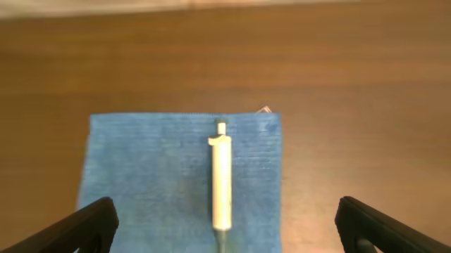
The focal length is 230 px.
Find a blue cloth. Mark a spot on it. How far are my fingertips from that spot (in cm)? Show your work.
Where the fingertips would meet: at (221, 211), depth: about 9.6 cm
Blue cloth: at (148, 164), depth: about 33.1 cm
Ahead = object depth - fingertip depth = 33.1 - 9.6 = 23.5 cm
Right of the fingertips: about -10.5 cm
Down from the fingertips: about 1.9 cm
Distance = sqrt(ahead^2 + right^2 + down^2) = sqrt(23.5^2 + (-10.5)^2 + 1.9^2) = 25.8 cm
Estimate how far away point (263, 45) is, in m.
0.363
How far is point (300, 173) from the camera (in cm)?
32.5
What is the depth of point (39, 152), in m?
0.343
